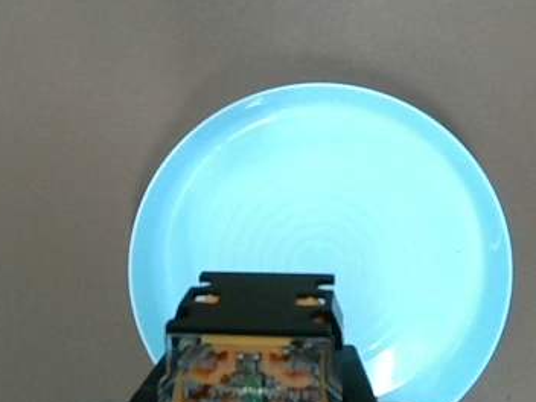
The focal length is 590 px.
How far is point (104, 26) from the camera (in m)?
0.294
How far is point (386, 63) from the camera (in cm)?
29.3
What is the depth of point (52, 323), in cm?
31.2
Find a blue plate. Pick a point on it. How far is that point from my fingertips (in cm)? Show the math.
Where the fingertips would meet: pixel (261, 397), depth ≈ 16.4 cm
Blue plate: pixel (319, 178), depth ≈ 29.6 cm
Ahead = object depth - fingertip depth = 29.6 - 16.4 = 13.2 cm
Right of the fingertips ≈ 2.0 cm
Down from the fingertips ≈ -6.0 cm
Distance = sqrt(ahead^2 + right^2 + down^2) = sqrt(13.2^2 + 2.0^2 + (-6.0)^2) = 14.6 cm
